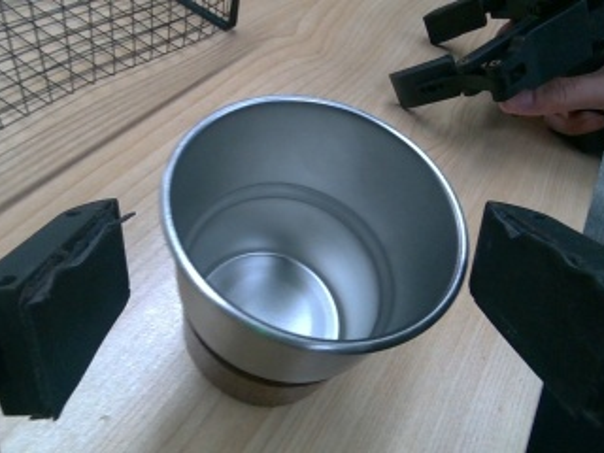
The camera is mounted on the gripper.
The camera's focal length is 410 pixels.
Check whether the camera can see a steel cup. yep
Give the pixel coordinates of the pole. I can't tell, because I don't see any pole.
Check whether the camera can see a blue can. nope
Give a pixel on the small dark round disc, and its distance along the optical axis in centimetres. There isn't a small dark round disc in this view.
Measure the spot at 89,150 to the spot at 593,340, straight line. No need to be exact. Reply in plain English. Straight-line distance, the spot at 89,150 to the spot at 593,340: 21 centimeters.
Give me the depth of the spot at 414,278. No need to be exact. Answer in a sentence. Seen from the camera, the spot at 414,278 lies at a depth of 13 centimeters.
